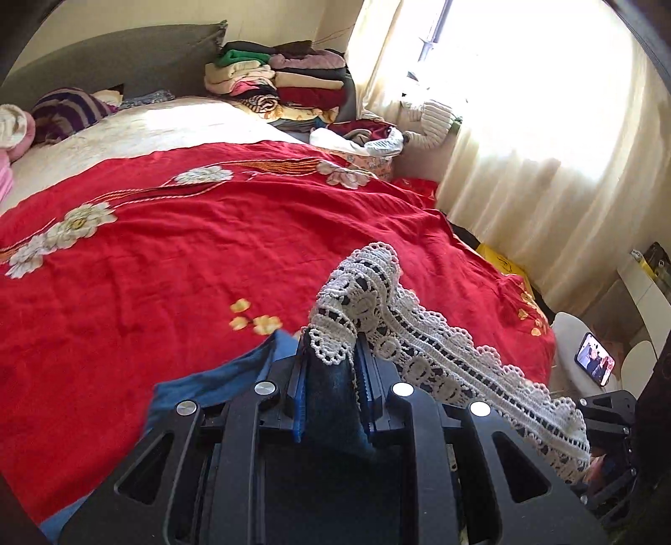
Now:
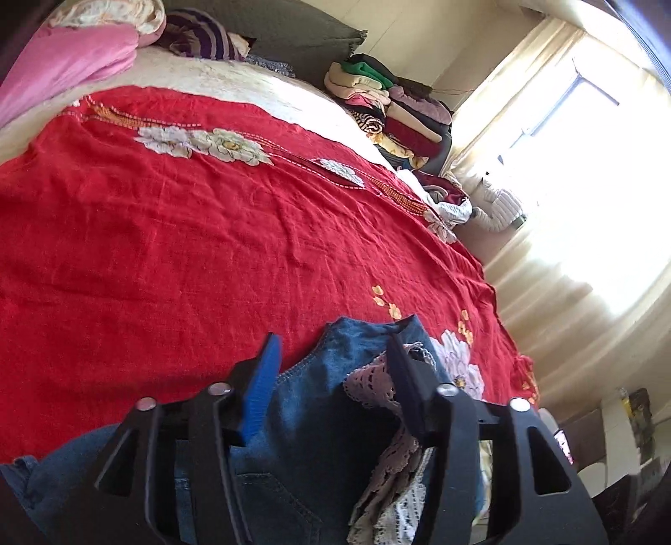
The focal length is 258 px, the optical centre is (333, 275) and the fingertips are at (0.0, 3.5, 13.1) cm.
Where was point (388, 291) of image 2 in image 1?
[256, 300]
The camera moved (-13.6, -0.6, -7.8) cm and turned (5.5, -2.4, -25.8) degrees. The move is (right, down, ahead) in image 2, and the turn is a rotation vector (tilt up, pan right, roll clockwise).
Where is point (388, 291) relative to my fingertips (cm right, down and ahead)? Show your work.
In image 1: (256, 300)
Lens distortion: small
Corrected for the turn = (256, 300) rotated by (-5.5, 2.4, 25.8) degrees = (258, 290)
Disparity in x = 258 − 388 = -130 px
Pixels from centre = 258 − 333 = -75 px
Depth = (focal length × move right − pixels from centre × move ahead) / disparity = (258 × (-13.6) − (-75) × (-7.8)) / (-130) = (-3508.8 − 585) / (-130) = -4093.8 / (-130) = 31.5 cm
Right of the camera = (x − centre x) × depth / focal length = (388 − 333) × 31.5 / 258 = 6.7 cm
Down from the camera = (y − centre y) × depth / focal length = (291 − 275) × 31.5 / 258 = 2.0 cm
Offset = (right, down, depth) − fingertips = (6.7, 2.0, 31.5) − (0.0, 3.5, 13.1) = (6.7, -1.5, 18.4) cm
Between the fingers? no
